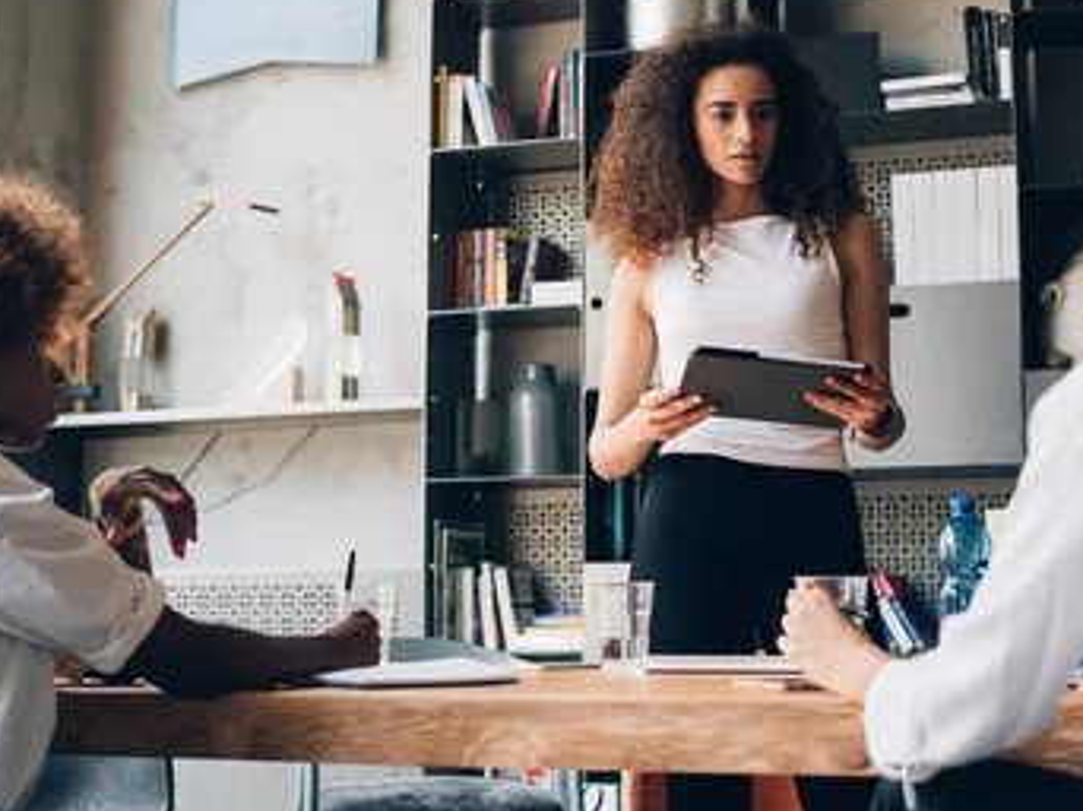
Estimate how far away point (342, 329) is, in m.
4.938
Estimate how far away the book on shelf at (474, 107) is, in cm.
477.7
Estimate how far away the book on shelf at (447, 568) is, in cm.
458.2
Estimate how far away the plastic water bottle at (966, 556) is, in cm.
382.5
